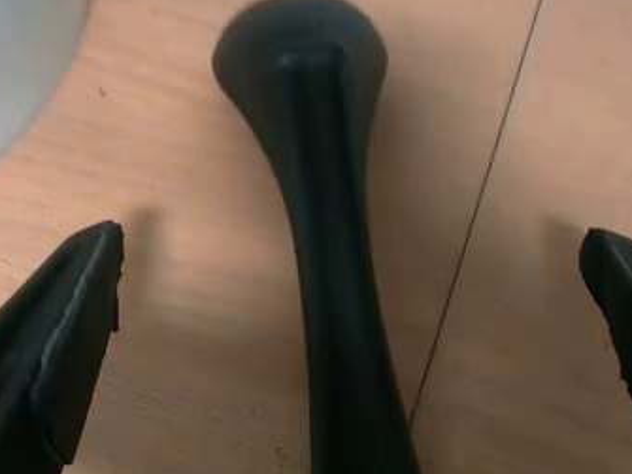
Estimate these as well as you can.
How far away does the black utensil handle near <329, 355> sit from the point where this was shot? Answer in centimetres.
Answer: 14.1 cm
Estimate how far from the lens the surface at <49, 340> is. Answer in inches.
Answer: 3.5 in
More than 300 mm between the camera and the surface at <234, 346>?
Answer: nope
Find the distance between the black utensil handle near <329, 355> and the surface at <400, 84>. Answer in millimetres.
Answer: 87 mm
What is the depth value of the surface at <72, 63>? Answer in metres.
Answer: 0.186 m
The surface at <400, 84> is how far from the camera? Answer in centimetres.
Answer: 18.4 cm
